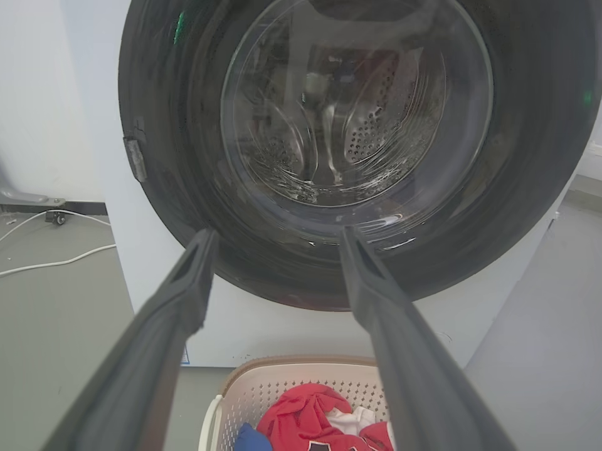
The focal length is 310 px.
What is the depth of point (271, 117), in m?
0.37
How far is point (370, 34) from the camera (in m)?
0.32
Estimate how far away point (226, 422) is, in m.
0.42
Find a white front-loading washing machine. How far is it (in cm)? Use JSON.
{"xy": [392, 145], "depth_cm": 40.4}
